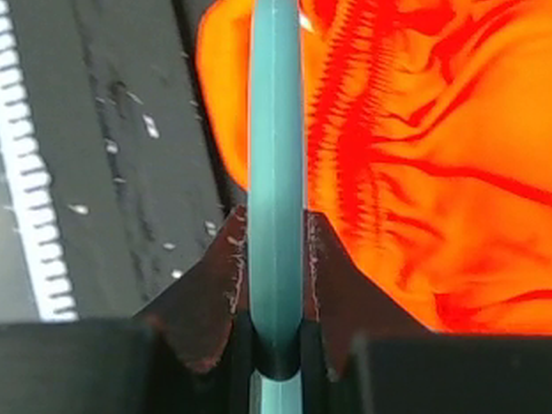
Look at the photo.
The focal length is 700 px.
Camera distance of pixel [46, 287]?
A. 435 millimetres
B. 245 millimetres
C. 770 millimetres
Answer: A
Camera distance of pixel [200, 317]?
A. 305 millimetres
B. 87 millimetres
C. 163 millimetres
Answer: B
Camera distance of pixel [117, 55]?
A. 411 millimetres
B. 987 millimetres
C. 1530 millimetres
D. 637 millimetres
Answer: A
Camera distance of pixel [243, 289]?
A. 323 millimetres
B. 100 millimetres
C. 218 millimetres
D. 148 millimetres
Answer: B
